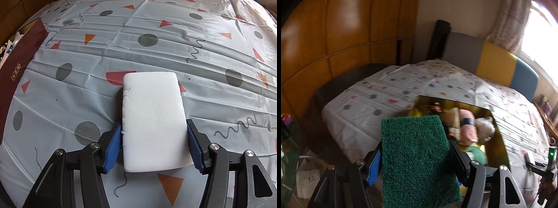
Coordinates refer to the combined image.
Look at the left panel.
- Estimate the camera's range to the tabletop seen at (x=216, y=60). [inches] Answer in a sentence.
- The range from the camera to the tabletop seen at (x=216, y=60) is 6.6 inches.
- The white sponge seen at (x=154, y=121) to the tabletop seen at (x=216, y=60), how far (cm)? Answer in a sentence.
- distance from the white sponge seen at (x=154, y=121) to the tabletop seen at (x=216, y=60) is roughly 13.2 centimeters
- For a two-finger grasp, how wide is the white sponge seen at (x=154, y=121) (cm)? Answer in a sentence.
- The breadth of the white sponge seen at (x=154, y=121) is about 5.6 centimeters.
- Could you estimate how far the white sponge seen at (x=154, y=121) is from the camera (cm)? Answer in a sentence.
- Looking through the camera, the white sponge seen at (x=154, y=121) is about 10.5 centimeters away.
